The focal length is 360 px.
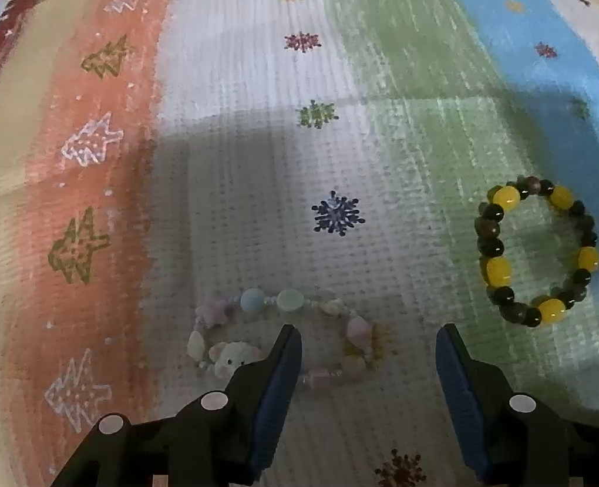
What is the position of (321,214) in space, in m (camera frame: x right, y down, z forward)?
(0.010, -0.013, 0.162)

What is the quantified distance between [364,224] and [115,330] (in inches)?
4.82

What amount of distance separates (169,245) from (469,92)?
18.8 cm

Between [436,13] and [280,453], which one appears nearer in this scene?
[280,453]

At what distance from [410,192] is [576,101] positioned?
16.7 centimetres

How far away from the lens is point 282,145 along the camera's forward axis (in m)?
0.175

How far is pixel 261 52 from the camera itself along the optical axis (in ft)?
0.643

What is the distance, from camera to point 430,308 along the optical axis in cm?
14.6

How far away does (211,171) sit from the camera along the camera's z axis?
0.559 ft

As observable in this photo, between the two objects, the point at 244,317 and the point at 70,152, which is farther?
the point at 70,152

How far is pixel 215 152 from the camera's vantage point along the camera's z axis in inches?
6.85

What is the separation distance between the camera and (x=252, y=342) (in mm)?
142

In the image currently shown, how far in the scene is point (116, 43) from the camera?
206 millimetres

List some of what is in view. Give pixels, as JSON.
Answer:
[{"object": "pastel bracelet", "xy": [290, 299]}]

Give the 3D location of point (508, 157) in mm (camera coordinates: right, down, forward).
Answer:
(114, -49, 173)

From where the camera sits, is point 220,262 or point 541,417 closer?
point 541,417

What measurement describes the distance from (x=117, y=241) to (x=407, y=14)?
233mm

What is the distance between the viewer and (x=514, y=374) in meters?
0.136
